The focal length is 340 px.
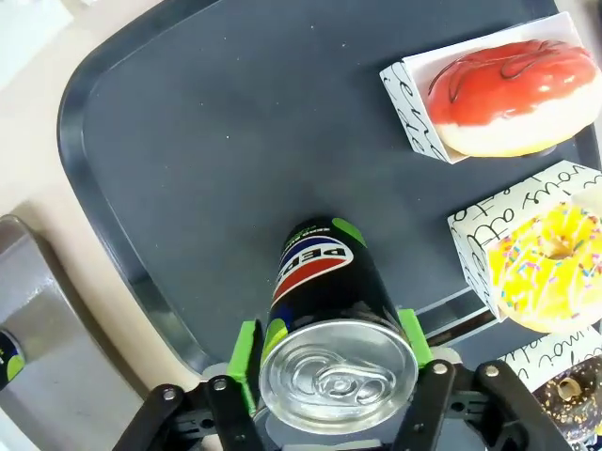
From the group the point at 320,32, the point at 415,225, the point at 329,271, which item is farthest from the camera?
the point at 415,225

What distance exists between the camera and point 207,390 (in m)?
0.10

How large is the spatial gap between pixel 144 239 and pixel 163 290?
0.129ft

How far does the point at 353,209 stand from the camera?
7.94 inches

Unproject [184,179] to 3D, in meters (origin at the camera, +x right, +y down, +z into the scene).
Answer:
(-0.074, -0.038, 0.194)

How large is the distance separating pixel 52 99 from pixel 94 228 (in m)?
0.10

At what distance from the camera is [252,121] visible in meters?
0.18

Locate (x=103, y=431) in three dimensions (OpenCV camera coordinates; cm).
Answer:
(-22.7, 21.1, 28.9)

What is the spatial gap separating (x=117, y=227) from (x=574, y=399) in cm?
36.0

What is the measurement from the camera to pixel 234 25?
0.16m

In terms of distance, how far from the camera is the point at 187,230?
20.6cm

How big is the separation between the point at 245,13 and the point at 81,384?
0.34m

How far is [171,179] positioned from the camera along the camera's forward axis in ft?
0.64

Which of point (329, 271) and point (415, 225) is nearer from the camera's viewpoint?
point (329, 271)

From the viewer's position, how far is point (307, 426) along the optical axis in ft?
0.35

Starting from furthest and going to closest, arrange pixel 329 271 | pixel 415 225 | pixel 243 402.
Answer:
pixel 415 225, pixel 329 271, pixel 243 402

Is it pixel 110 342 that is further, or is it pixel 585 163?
pixel 110 342

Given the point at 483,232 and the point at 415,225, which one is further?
the point at 415,225

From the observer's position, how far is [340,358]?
0.10m

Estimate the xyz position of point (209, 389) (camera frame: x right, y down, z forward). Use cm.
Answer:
(-3.0, 4.5, 9.5)

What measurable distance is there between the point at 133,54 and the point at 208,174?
0.301 feet

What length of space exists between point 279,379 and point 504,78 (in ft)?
0.43

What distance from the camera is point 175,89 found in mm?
174
